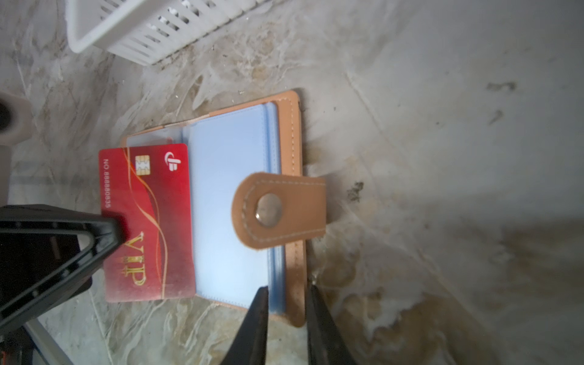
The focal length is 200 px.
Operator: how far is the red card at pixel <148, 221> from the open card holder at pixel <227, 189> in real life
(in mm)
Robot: 55
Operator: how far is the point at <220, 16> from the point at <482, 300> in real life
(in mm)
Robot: 170
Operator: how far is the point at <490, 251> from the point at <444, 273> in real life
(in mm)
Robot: 16
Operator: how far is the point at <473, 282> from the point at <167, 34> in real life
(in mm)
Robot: 188
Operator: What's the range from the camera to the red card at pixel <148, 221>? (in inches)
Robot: 4.8
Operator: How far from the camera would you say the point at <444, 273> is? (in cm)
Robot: 7.5
